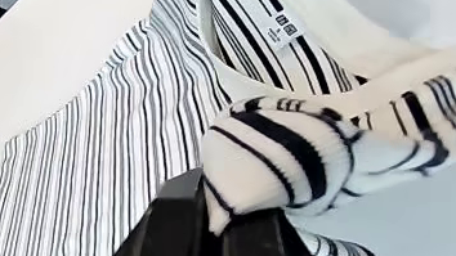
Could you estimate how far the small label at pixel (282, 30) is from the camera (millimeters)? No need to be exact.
174mm.
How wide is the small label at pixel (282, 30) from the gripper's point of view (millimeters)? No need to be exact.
15mm.
